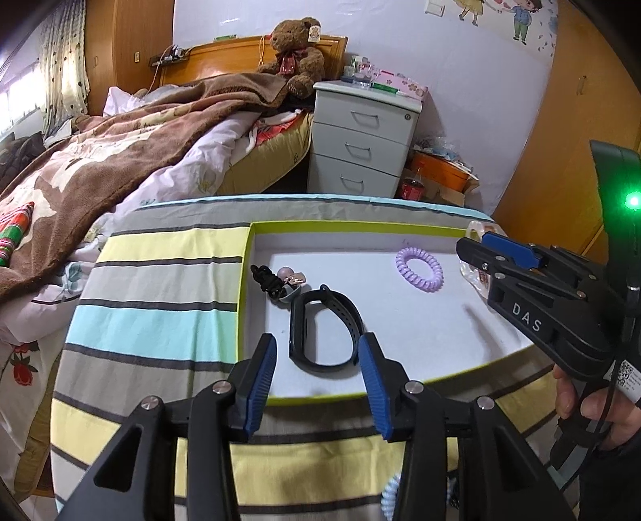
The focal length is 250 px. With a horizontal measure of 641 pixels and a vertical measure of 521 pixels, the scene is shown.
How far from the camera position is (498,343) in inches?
7.54

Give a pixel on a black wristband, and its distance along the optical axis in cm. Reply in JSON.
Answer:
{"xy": [326, 329], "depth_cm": 18.6}

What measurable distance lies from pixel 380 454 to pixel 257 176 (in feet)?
2.556

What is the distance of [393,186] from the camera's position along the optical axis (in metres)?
0.956

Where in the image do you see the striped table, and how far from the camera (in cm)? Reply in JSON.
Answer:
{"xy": [159, 313], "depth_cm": 17.6}

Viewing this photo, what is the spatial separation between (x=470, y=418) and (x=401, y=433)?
0.085 feet

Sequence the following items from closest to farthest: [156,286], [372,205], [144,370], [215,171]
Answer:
[144,370] < [156,286] < [372,205] < [215,171]

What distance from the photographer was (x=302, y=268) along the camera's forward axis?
0.741 ft

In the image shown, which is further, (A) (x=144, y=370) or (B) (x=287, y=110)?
(B) (x=287, y=110)

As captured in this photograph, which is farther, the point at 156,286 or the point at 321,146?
the point at 321,146

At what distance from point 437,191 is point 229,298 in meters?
1.133

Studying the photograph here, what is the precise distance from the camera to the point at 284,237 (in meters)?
0.232

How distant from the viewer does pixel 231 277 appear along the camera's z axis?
0.688ft

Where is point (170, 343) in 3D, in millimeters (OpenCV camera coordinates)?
(-116, 63, 160)

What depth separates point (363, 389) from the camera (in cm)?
15.5

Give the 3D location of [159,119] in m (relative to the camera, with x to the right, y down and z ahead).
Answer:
(-0.643, -0.584, 0.728)

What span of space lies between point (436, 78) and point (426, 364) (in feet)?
4.422

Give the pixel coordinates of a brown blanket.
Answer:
[118, 151]

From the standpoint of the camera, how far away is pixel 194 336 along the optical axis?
0.167m

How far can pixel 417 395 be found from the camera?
0.070m

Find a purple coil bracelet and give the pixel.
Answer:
(419, 269)
